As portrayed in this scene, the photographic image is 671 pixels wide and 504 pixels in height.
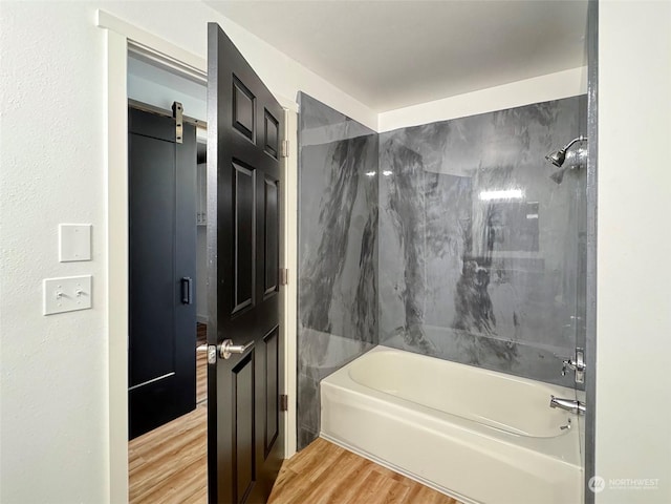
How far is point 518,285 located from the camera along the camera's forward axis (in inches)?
90.7

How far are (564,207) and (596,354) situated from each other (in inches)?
55.1

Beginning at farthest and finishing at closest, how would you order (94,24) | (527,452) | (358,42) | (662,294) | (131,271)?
(131,271) > (358,42) > (527,452) > (94,24) > (662,294)

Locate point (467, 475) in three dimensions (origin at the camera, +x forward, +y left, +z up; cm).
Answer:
(166, -65, -111)

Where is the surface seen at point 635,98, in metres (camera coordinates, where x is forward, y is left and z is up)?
(0.98, -0.88, 0.45)

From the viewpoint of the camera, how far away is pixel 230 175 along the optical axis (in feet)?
4.08

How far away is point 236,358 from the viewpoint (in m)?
1.32

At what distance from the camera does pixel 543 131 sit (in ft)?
7.17

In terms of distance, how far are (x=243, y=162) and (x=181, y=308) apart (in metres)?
1.54

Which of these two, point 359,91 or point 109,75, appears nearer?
point 109,75

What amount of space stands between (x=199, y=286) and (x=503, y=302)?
344cm

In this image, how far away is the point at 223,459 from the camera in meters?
1.22

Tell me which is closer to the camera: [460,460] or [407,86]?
[460,460]

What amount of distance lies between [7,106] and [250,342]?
44.1 inches

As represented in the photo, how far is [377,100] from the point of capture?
2.62 meters

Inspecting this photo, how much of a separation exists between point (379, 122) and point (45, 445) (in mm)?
2853

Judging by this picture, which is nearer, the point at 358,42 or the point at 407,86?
the point at 358,42

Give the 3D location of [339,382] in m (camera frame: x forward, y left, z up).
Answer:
(2.20, -0.02, -0.86)

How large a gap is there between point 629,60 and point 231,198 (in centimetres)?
133

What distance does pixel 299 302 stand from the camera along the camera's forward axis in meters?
2.07

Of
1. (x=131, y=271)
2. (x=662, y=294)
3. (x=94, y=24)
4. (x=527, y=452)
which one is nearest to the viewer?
(x=662, y=294)

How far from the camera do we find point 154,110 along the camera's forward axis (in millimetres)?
2238

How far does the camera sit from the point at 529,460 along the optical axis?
58.9 inches
